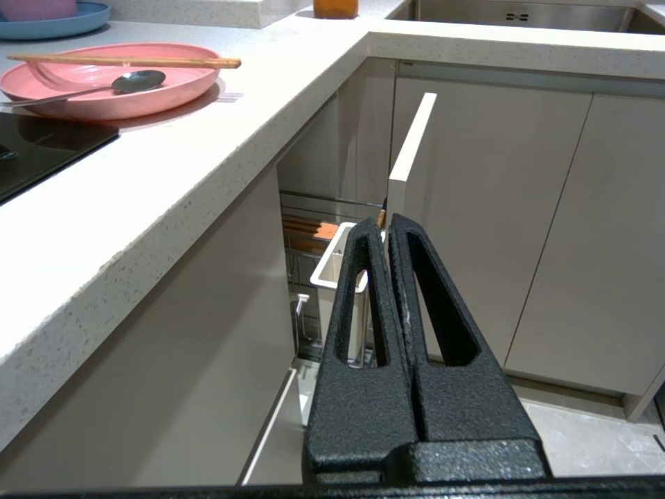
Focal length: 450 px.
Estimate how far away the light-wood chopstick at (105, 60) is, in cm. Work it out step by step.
True size ≈ 23.3 cm
Endpoints: (7, 58), (240, 64)
Apparent size = √((240 - 7)² + (64 - 58)²) = 233 px
Distance from the camera = focal length · true size / apparent size = 450 · 23.3 / 233 = 45.0 cm
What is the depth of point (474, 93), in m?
0.722
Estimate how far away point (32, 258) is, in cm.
23.5
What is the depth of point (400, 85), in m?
0.747
